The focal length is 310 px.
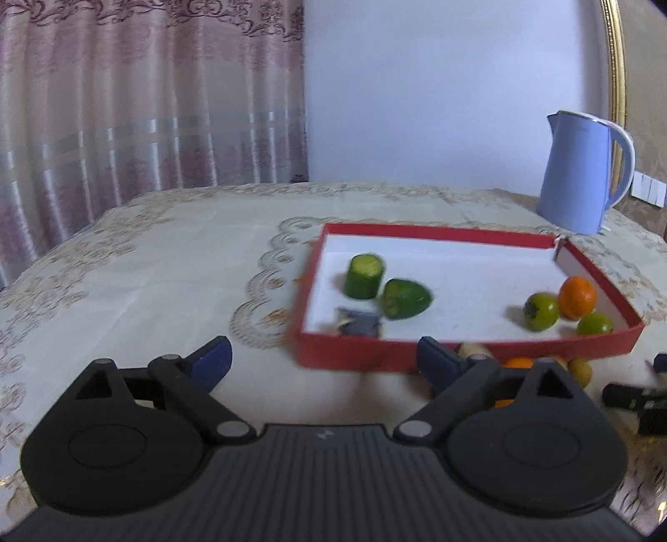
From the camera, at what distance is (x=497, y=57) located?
79.7 cm

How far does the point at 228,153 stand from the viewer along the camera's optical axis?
0.94m

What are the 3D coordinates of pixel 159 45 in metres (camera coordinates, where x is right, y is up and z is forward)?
(-0.456, 0.599, 0.599)

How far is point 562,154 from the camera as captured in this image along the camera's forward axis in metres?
0.43

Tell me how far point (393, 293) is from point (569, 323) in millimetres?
184

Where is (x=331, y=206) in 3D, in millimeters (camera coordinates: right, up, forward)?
(8, 95, 499)

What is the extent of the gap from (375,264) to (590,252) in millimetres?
392

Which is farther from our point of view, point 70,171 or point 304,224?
point 70,171

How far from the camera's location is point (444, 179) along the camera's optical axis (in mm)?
1109

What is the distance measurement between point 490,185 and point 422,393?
1.11 metres

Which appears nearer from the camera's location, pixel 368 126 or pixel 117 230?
pixel 117 230

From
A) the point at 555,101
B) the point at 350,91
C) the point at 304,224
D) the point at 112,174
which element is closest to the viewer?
the point at 304,224

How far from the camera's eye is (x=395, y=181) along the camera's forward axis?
1.20 meters

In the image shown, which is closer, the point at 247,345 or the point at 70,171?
the point at 247,345

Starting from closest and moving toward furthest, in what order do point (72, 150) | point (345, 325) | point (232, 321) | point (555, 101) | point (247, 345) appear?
1. point (345, 325)
2. point (247, 345)
3. point (232, 321)
4. point (72, 150)
5. point (555, 101)

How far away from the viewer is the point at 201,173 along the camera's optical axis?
0.90 m

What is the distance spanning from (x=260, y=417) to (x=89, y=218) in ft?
2.27

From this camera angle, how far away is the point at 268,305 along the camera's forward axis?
0.869 ft

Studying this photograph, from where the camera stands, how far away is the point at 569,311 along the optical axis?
0.22m

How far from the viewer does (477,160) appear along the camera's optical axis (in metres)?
1.02

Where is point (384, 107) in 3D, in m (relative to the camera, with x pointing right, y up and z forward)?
(0.227, 0.607, 1.081)

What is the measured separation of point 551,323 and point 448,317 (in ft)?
0.31
